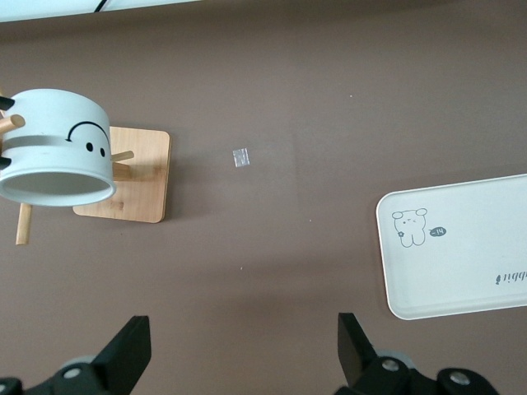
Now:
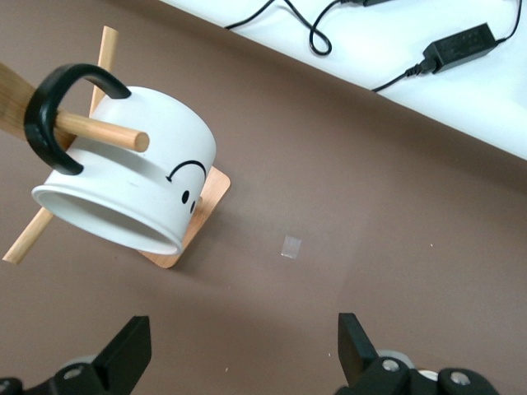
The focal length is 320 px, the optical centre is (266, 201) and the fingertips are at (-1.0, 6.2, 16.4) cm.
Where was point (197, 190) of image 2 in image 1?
[100, 140]
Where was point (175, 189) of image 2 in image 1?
[78, 145]
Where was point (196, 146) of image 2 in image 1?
[78, 112]
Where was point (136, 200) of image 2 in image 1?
[52, 161]
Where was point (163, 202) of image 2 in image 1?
[73, 155]
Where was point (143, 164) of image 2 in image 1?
[44, 138]
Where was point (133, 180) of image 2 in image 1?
[44, 151]
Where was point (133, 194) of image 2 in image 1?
[49, 158]
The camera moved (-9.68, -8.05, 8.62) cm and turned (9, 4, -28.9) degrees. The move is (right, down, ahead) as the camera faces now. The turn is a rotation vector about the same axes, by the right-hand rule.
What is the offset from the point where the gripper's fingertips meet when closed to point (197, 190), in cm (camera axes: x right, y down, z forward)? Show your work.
In image 1: (100, 140)
Lens distortion: small
With the camera's turn undone = (100, 140) rotated by (-9, -4, 28.9) degrees = (117, 110)
Parallax in x = 117 - 197 = -80 px
Pixels from centre = 117 - 266 = -149 px
Depth = (focal length × move right - pixels from centre × move ahead) / parallax = (320 × (-9.68) - (-149) × 8.62) / (-80) = (-3097.6 - (-1284.38)) / (-80) = -1813.22 / (-80) = 22.7 cm
Right of the camera = (x - centre x) × depth / focal length = (197 - 266) × 22.7 / 320 = -4.9 cm
Down from the camera = (y - centre y) × depth / focal length = (190 - 201) × 22.7 / 320 = -0.8 cm
From the fingertips = (right, down, depth) - fingertips = (-4.9, -0.8, 22.7) - (-1.0, 6.2, 16.4) = (-3.9, -7.0, 6.3) cm
Is that point where the fingertips would close? no
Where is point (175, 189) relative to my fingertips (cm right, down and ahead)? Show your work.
In image 1: (78, 145)
Lens distortion: small
With the camera's turn undone = (78, 145) rotated by (-9, -4, 28.9) degrees = (94, 103)
Parallax in y = 103 - 189 = -86 px
Pixels from centre = 103 - 201 = -98 px
Depth = (focal length × move down - pixels from centre × move ahead) / parallax = (320 × (-8.05) - (-98) × 8.62) / (-86) = (-2576 - (-844.76)) / (-86) = -1731.24 / (-86) = 20.1 cm
Right of the camera = (x - centre x) × depth / focal length = (175 - 266) × 20.1 / 320 = -5.7 cm
Down from the camera = (y - centre y) × depth / focal length = (189 - 201) × 20.1 / 320 = -0.8 cm
From the fingertips = (right, down, depth) - fingertips = (-5.7, -0.8, 20.1) - (-1.0, 6.2, 16.4) = (-4.7, -7.0, 3.7) cm
Is that point where the fingertips would close? no
